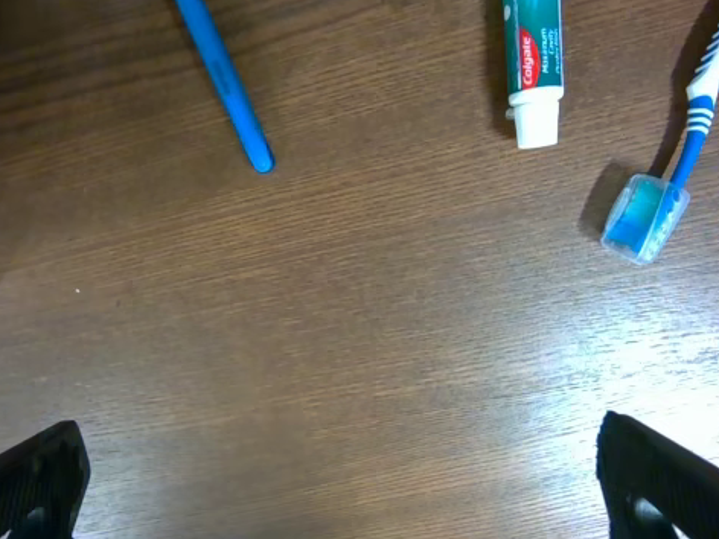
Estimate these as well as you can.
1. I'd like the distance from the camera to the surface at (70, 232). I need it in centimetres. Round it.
25 cm
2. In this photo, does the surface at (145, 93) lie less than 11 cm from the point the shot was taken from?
No
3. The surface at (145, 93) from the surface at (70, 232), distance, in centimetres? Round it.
8 cm
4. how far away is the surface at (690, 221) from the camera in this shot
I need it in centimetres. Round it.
24 cm
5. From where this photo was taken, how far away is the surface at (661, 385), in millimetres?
256 mm
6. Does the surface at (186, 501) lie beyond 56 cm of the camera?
No
